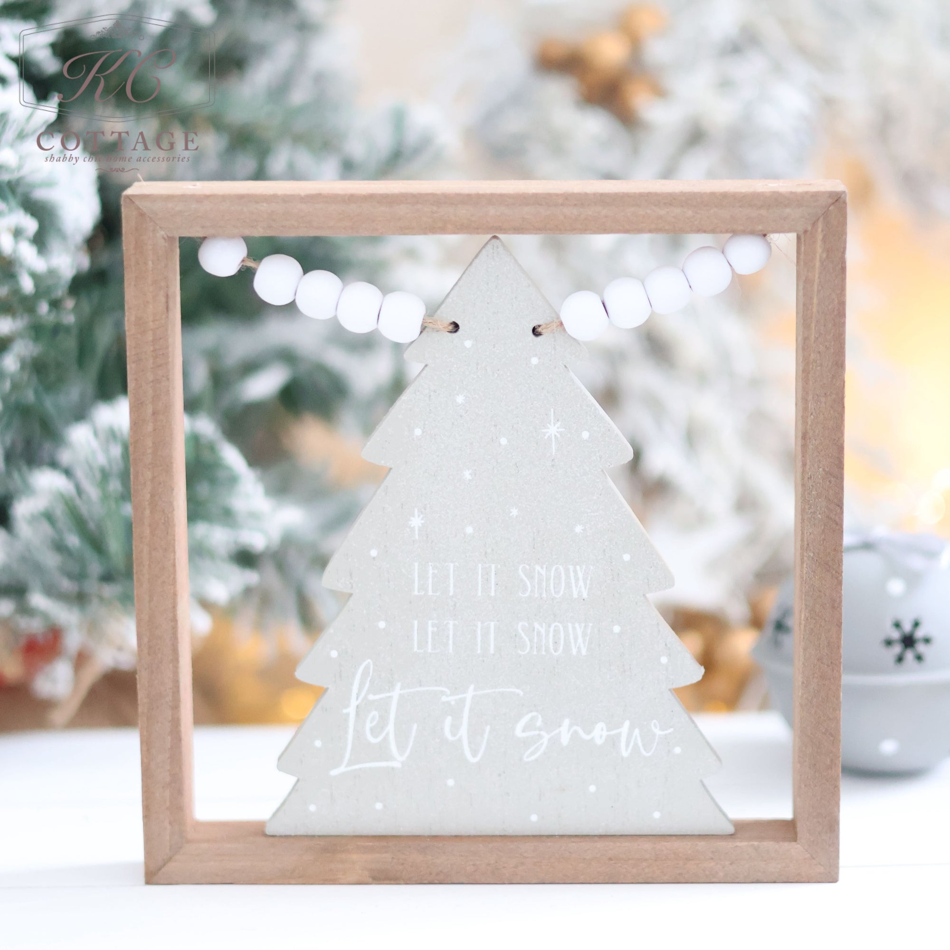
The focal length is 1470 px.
Query: Along the viewing direction, how far away is the wooden frame at [476, 215] (centimetres)? Format: JSON
Result: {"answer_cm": 40.6}
Query: How far does the white bead garland at [411, 310] lie from the point of view of this shot (centimetres)? Format: JSON
Result: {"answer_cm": 41.6}
Query: Let me know the depth of the grey christmas tree shape at [499, 609]. Answer in centimetres. Format: JSON
Result: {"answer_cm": 42.2}
Query: How far into the scene is the point at [310, 295], counting from the camera (centimetres)? Format: JSON
Result: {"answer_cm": 41.9}
Query: What distance is there between the grey christmas tree shape at [499, 609] and the wooden frame at [476, 215] (centimetres)? Format: JSON
Result: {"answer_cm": 11.2}
Query: Compute the depth of the point at [289, 292] in camera coordinates. Answer in centimetres. Format: JSON
Result: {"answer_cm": 42.1}
Query: What's the 3D distance the white bead garland at [411, 310] to the point at [491, 764] (centimetres)? Format: JSON
Result: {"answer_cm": 13.2}
